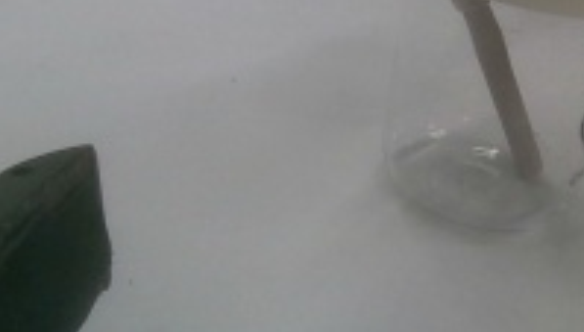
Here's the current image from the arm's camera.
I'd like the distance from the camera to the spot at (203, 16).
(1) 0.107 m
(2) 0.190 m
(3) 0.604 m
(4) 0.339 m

(4)

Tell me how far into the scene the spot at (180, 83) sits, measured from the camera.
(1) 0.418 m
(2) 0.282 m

(2)

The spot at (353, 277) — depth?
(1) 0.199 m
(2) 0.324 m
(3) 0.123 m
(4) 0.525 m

(1)

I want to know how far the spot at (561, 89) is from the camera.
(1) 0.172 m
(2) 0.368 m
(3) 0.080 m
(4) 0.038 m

(1)

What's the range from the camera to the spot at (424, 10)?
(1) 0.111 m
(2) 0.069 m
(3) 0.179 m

(3)

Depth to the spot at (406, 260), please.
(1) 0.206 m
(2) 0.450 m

(1)

